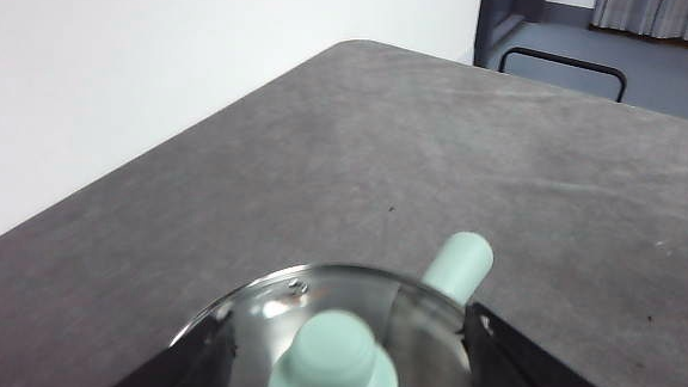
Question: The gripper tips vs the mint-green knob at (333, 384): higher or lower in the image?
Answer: Higher

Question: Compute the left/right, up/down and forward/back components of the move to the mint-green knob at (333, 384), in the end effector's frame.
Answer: 0.7 centimetres to the left; 5.9 centimetres down; 5.0 centimetres forward

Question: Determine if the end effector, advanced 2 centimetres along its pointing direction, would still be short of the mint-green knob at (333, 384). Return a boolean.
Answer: True

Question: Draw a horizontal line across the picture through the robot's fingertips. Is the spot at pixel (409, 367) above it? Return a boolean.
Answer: False

